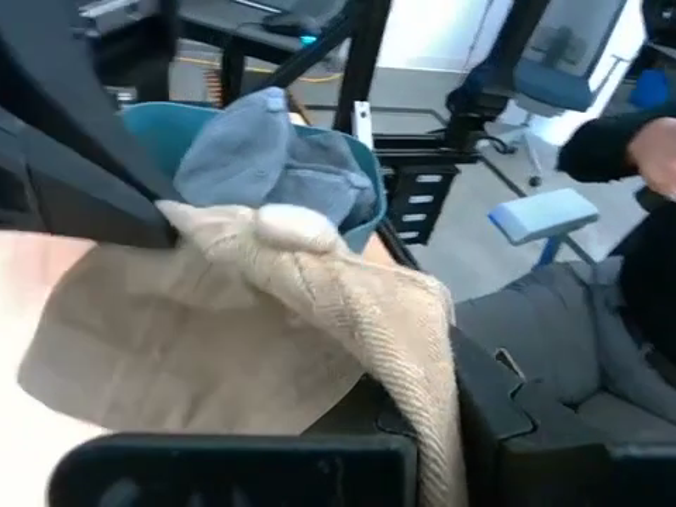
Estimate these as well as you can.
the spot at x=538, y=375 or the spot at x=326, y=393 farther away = spot at x=538, y=375
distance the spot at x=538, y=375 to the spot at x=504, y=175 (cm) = 199.4
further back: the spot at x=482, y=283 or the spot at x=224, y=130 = spot at x=482, y=283
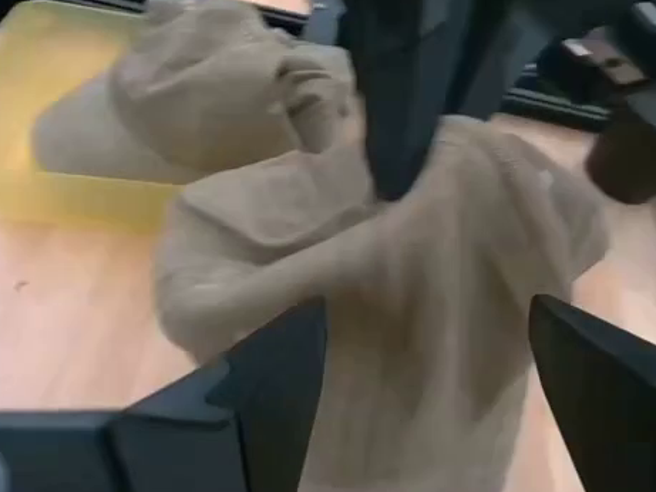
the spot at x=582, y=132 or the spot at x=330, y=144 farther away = spot at x=582, y=132
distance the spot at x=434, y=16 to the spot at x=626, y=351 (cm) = 9.0
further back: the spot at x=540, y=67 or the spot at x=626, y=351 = spot at x=540, y=67
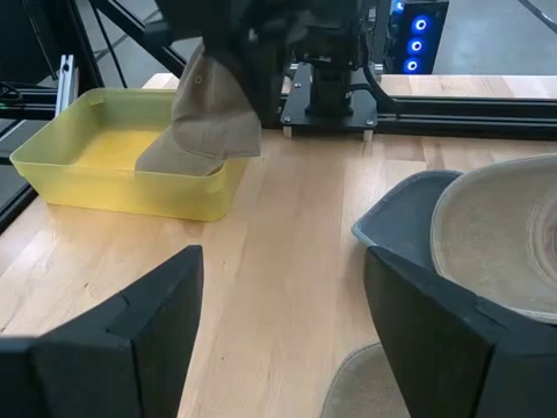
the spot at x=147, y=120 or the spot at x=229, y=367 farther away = spot at x=147, y=120
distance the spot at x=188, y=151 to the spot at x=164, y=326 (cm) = 31.7
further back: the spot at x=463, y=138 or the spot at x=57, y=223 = spot at x=463, y=138
